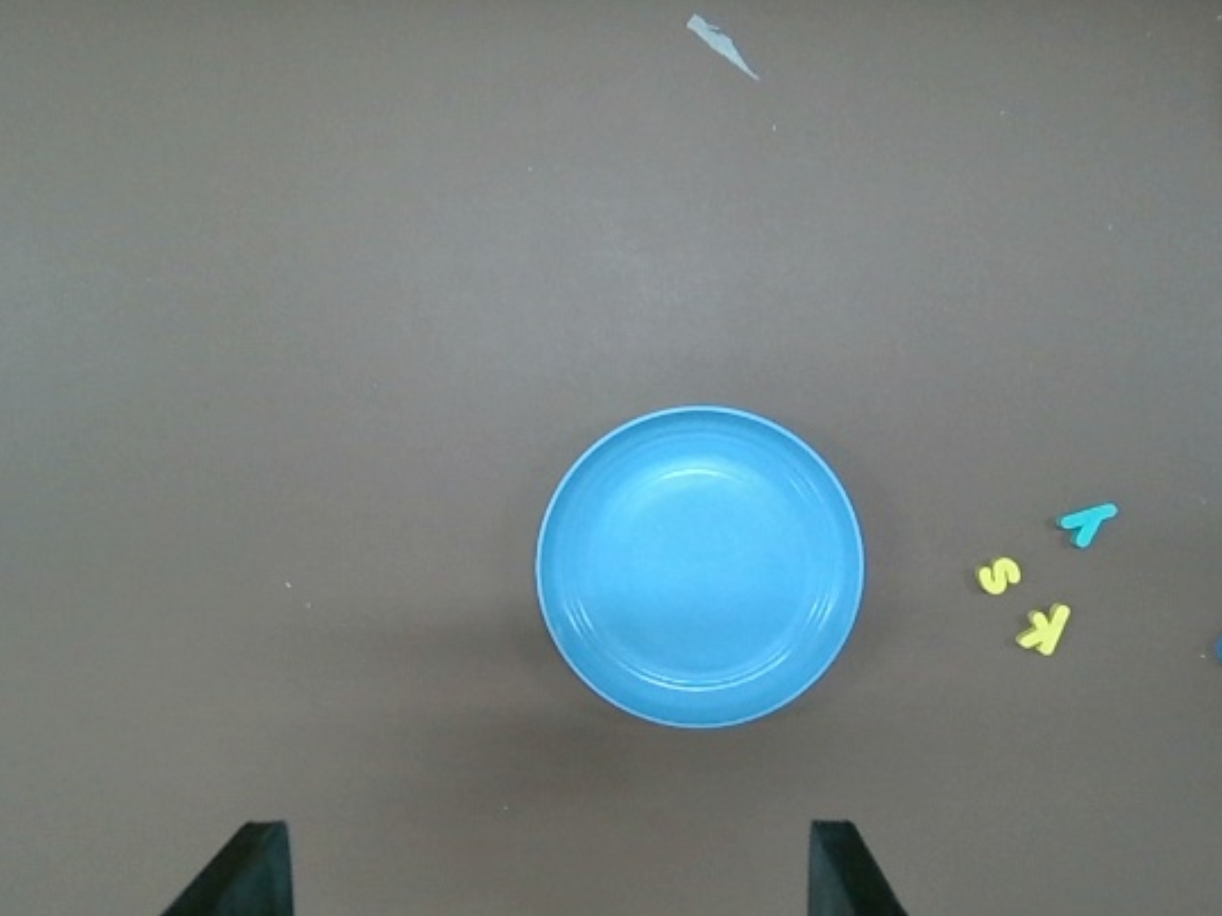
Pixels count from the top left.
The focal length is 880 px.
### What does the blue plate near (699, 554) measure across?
Roughly 19.6 cm.

